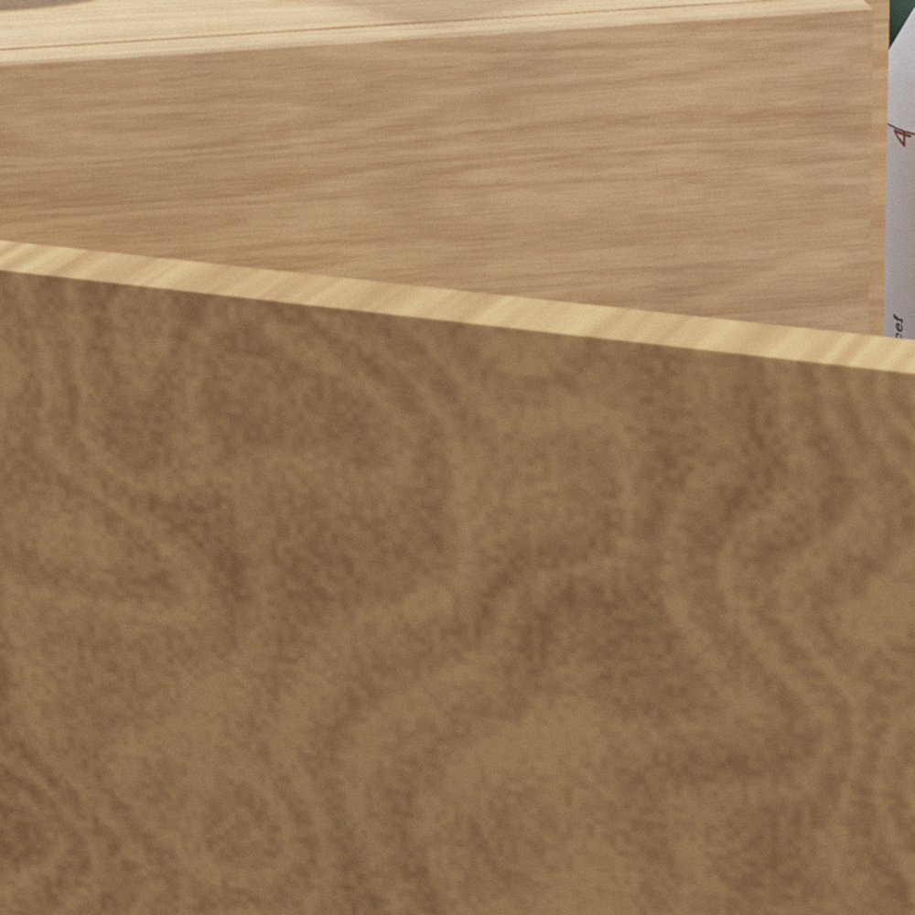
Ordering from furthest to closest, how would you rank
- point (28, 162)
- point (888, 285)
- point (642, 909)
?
point (888, 285), point (28, 162), point (642, 909)

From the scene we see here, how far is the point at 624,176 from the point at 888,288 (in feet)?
0.920

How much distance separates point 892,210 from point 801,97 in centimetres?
25.5

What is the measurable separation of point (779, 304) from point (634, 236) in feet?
0.155

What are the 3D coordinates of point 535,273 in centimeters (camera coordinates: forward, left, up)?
(86.1, -2.2, 5.1)

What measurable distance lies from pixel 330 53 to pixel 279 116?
22 millimetres

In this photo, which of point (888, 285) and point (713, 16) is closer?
point (713, 16)

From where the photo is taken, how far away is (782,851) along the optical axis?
69.8 cm

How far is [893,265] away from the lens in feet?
3.627

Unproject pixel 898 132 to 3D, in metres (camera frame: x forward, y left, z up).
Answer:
(1.086, -0.155, 0.114)

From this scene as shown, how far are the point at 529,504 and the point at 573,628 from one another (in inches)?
1.20

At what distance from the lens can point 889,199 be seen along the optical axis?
1.100m

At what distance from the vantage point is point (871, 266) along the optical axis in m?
0.888

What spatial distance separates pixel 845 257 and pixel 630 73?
0.273ft

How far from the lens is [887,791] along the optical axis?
681 millimetres

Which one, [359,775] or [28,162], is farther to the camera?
[28,162]

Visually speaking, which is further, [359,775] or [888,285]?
[888,285]

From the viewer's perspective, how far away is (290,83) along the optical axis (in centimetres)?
83.2

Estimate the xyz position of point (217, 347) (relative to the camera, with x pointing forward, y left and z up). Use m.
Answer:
(0.712, 0.055, 0.025)

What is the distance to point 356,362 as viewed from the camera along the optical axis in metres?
0.698

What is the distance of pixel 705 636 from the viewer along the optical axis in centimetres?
68.6

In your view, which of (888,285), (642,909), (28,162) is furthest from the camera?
(888,285)

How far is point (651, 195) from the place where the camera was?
85.7 cm
